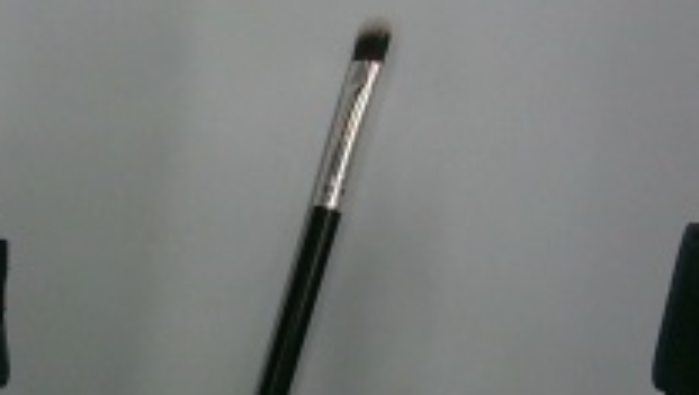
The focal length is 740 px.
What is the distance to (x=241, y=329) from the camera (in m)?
0.187

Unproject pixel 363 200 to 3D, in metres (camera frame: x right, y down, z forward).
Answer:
(0.003, 0.001, 0.194)

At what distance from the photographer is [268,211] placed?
7.57 inches

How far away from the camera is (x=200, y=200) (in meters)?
0.192

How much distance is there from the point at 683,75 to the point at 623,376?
0.264 feet

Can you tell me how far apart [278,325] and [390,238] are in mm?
37

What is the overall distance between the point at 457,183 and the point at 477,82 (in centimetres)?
2.8

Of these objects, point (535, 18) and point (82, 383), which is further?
point (535, 18)

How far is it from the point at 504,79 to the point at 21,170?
0.132 m

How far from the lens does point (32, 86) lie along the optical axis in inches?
7.63

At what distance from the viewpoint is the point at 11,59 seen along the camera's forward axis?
0.195 m

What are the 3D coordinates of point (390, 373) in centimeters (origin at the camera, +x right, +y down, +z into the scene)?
(1.0, 4.5, 18.8)

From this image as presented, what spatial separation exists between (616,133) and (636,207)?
0.79 inches

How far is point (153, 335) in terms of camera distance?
7.28 inches

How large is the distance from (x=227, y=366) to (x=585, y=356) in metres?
0.091

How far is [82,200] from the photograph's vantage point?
19.0 cm

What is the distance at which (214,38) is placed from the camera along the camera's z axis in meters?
0.199

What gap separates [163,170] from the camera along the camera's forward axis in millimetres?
192

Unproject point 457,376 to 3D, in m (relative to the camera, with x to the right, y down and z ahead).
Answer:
(0.027, 0.046, 0.189)
